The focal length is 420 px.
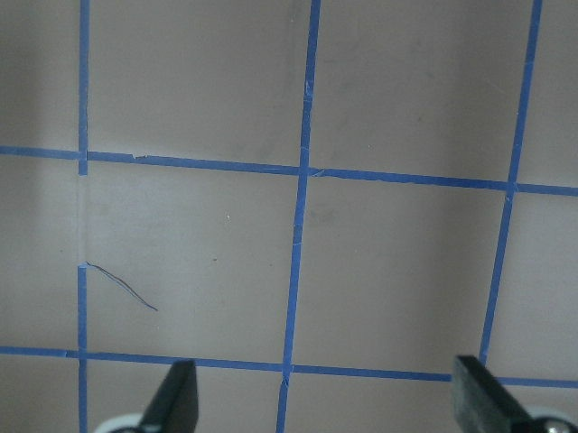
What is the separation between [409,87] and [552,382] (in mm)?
404

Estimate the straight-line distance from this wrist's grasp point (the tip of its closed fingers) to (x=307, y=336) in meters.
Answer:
0.356

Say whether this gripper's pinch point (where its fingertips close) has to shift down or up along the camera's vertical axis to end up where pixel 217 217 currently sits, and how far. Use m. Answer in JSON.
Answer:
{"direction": "up", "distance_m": 0.056}

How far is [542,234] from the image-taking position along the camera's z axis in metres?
0.488

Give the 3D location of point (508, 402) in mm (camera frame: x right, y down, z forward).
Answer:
(59, 50, 113)

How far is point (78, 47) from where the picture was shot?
448 mm

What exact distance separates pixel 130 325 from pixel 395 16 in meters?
0.460

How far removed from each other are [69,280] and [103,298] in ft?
0.146

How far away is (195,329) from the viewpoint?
50.3 cm

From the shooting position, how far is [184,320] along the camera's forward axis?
501 mm

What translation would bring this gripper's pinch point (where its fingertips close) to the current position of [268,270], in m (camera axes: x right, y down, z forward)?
(-0.038, 0.005, 0.331)

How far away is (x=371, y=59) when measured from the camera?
454 millimetres

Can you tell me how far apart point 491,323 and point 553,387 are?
0.121m

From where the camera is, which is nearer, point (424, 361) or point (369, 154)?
point (369, 154)

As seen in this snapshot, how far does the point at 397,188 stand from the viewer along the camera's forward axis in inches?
18.79

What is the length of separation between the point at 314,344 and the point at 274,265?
4.31 inches

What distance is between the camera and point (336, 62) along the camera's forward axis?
1.489ft

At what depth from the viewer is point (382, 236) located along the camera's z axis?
487 mm

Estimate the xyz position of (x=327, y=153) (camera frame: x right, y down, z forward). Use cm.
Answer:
(4.1, -7.0, 47.0)

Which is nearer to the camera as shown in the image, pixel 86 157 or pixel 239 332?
pixel 86 157

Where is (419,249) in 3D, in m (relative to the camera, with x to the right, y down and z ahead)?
(0.150, 0.038, 0.489)

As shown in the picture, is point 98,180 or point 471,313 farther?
point 471,313

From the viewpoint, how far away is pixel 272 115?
462 mm

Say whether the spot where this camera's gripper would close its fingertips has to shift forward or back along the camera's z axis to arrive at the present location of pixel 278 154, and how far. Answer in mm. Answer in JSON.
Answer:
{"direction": "forward", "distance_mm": 309}

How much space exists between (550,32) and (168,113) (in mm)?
424
